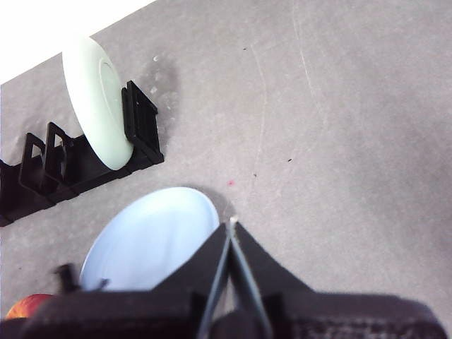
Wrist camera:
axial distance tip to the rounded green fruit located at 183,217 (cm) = Not in frame.
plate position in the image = 148,244
